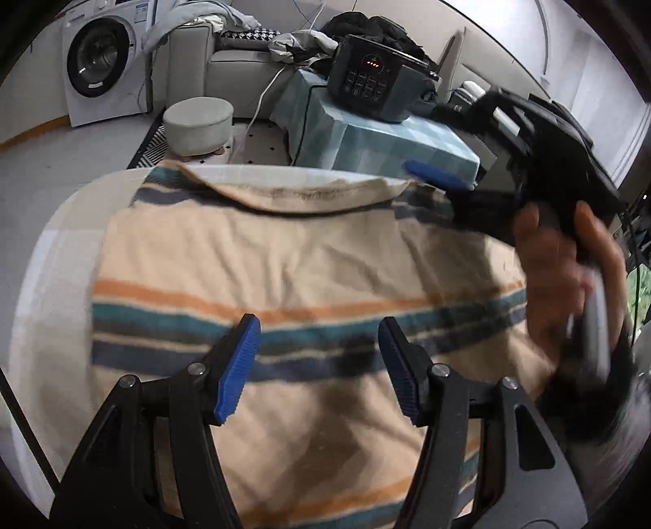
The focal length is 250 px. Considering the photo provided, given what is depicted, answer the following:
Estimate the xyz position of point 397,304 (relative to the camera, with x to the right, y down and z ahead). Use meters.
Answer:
(0.055, 0.034, 0.169)

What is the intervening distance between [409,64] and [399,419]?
29.88 inches

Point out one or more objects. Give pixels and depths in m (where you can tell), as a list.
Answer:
- washing machine (102, 65)
- black appliance (374, 77): 0.550 m
- checked-cloth side table (391, 143): 0.682 m
- round stool (199, 122): 0.837 m
- beige garment (285, 252): 0.170 m
- white-covered table (53, 252)

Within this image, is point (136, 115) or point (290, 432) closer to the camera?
point (290, 432)

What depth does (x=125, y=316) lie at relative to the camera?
107 millimetres

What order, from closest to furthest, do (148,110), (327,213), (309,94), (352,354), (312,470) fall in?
(312,470) < (352,354) < (327,213) < (309,94) < (148,110)

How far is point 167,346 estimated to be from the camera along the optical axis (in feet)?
0.36

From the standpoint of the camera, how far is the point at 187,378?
70 millimetres

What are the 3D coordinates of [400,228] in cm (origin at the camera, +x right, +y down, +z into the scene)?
(7.1, -2.5, 20.9)

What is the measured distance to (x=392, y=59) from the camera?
1.623 feet

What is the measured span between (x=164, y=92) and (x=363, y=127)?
1.23m

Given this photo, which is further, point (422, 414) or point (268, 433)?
point (268, 433)

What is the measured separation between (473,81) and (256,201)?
2660mm

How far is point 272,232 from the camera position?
176 millimetres

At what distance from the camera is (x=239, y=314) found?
13.8 centimetres

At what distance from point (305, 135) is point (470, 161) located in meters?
0.61

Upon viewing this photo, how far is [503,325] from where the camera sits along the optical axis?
0.582 feet

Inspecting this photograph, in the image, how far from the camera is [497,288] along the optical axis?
20.1cm
